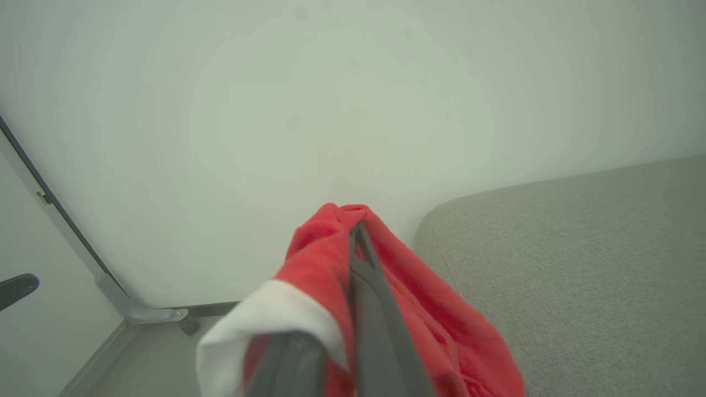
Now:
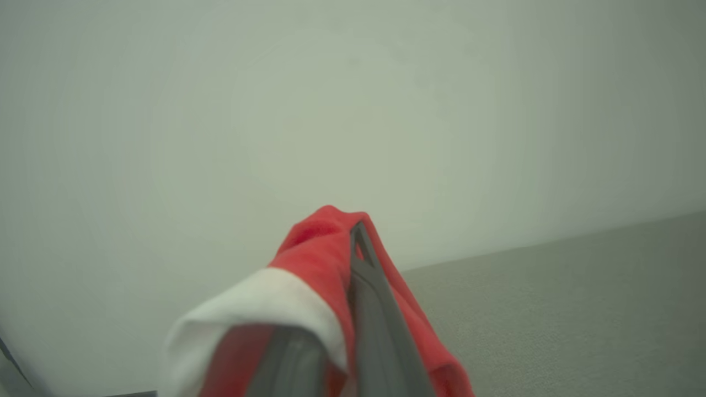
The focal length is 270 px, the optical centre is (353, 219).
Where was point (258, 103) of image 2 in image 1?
out of view
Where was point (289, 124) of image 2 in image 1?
[354, 15]
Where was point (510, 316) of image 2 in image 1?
[639, 230]
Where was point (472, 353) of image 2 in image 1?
[595, 269]
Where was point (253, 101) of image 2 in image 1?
out of view
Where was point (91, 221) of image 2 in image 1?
[159, 148]
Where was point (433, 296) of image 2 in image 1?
[532, 212]
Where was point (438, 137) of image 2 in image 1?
[543, 18]
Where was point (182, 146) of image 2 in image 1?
[238, 56]
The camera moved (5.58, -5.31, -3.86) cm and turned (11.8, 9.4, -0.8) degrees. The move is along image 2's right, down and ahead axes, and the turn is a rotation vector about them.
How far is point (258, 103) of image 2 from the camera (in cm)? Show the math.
In image 1: out of view, so can't triangulate
Depth by eye ≈ 51.5 cm
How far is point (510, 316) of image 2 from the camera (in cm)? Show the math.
In image 1: (639, 230)
Lens distortion: too large to triangulate
Depth by eye ≈ 36.9 cm
